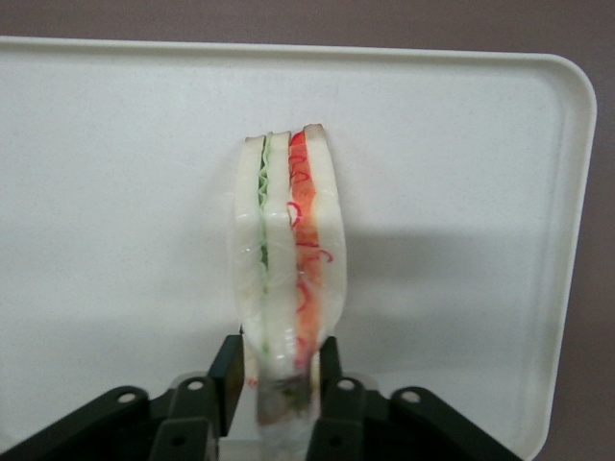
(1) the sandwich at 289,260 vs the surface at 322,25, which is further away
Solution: the surface at 322,25
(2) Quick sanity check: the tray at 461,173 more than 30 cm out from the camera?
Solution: no
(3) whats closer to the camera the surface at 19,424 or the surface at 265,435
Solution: the surface at 265,435
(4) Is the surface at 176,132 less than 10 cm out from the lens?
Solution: no
